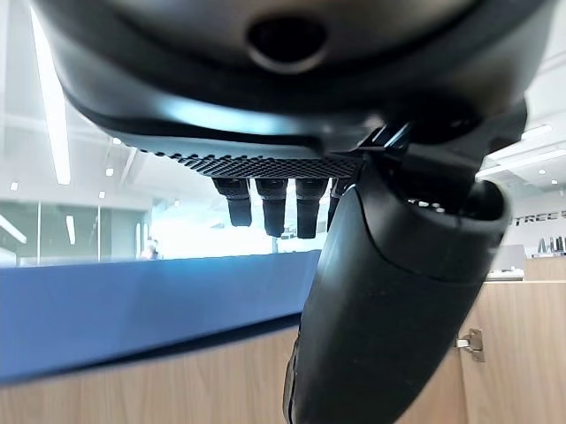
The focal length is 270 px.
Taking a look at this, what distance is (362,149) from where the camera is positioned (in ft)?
0.215

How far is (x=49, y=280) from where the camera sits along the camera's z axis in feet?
0.319

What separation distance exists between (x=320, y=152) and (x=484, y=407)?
2.000 ft

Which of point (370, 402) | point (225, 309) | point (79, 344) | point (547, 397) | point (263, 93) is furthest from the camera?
point (547, 397)

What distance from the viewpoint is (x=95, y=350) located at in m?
0.102

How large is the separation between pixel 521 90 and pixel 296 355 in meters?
0.087

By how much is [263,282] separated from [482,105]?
4.59 inches

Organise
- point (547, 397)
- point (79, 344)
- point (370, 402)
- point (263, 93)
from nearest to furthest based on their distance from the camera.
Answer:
point (263, 93) < point (370, 402) < point (79, 344) < point (547, 397)

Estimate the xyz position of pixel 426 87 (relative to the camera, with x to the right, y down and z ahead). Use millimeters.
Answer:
(23, -24, 48)

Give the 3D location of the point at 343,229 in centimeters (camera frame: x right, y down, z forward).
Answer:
(1.1, 0.1, 6.3)

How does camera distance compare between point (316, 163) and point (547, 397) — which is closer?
point (316, 163)

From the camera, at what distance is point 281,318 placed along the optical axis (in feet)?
0.482

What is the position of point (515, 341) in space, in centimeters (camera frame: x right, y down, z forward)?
(35.8, 19.3, 43.5)

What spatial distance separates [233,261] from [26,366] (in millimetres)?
80

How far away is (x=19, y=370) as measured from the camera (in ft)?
0.288

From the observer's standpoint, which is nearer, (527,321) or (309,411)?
(309,411)

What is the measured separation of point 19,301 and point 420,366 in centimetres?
12.7

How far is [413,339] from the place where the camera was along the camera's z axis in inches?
2.39

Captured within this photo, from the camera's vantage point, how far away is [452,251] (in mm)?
51

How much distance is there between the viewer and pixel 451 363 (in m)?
0.500

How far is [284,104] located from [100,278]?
103 mm

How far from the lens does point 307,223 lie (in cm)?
15.8

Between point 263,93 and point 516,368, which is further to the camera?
point 516,368
